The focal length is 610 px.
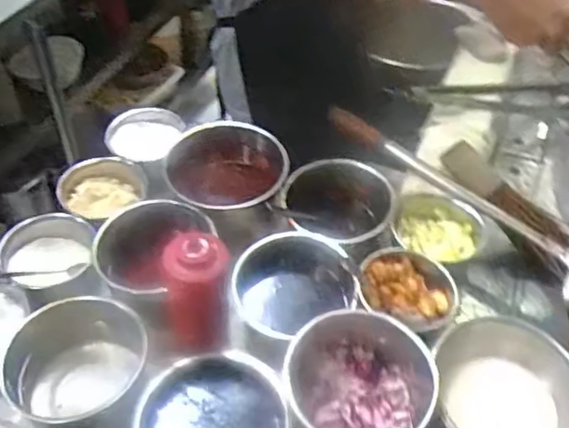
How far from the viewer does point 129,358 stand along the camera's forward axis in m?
0.727

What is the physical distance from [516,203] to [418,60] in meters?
0.704

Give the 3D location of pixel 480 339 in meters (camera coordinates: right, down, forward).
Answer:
(0.232, 0.148, 0.720)

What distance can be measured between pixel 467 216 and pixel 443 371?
206mm

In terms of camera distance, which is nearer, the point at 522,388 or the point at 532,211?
the point at 522,388

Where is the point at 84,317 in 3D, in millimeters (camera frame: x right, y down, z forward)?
(-236, 122, 714)

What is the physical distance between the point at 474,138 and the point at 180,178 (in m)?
0.479

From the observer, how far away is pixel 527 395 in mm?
712

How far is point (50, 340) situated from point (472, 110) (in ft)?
2.513

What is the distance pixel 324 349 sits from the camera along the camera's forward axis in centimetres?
69.1

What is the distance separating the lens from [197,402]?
26.10 inches

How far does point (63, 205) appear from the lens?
864 millimetres

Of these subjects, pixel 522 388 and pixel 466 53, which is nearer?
pixel 522 388

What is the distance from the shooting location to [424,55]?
4.912 ft

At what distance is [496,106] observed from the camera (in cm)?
108.3

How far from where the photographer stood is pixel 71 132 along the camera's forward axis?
156.4 cm

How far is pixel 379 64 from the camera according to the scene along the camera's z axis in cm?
150.3

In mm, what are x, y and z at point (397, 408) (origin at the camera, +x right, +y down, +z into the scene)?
(127, 219, 682)

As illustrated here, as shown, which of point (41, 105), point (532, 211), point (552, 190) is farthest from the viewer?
point (41, 105)

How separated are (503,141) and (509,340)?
46.9 centimetres

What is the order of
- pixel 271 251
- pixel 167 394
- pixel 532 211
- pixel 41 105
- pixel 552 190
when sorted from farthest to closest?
pixel 41 105
pixel 552 190
pixel 532 211
pixel 271 251
pixel 167 394

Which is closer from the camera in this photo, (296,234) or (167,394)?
(167,394)

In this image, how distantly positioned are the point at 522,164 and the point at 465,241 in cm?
35.0
